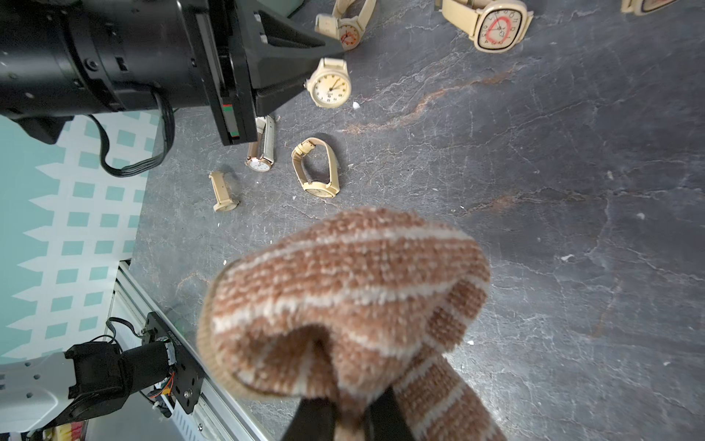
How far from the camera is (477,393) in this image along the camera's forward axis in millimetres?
203

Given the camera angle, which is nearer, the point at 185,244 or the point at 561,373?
the point at 561,373

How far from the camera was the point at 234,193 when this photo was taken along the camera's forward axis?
38.8 centimetres

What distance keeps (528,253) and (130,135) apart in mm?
748

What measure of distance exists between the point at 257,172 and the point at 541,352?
364 mm

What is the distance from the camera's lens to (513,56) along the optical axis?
0.209m

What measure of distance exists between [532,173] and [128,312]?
2.522ft

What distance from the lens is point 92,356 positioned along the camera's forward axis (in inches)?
13.37

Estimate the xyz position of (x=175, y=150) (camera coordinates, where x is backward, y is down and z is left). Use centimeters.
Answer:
(-50.1, -12.1, 34.8)

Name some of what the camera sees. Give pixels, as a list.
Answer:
- brown striped cloth [344,297]

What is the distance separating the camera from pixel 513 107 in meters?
0.206

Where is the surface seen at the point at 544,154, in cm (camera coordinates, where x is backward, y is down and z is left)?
(-19.3, -4.4, -15.4)

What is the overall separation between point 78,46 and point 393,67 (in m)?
0.243

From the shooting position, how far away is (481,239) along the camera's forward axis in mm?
210

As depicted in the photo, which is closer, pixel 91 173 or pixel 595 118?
pixel 595 118

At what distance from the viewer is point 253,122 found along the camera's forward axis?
0.182 meters

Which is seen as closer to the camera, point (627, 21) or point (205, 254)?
point (627, 21)

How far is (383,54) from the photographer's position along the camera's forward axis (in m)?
0.271
